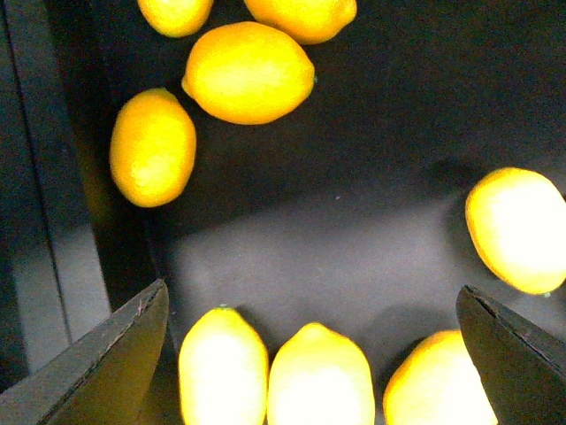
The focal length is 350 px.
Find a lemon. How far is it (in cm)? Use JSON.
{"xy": [319, 375], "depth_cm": 19.0}
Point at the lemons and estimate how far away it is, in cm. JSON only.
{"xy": [248, 73], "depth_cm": 22.2}
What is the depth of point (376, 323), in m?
0.243
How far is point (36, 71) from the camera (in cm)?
22.1
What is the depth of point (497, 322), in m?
0.083
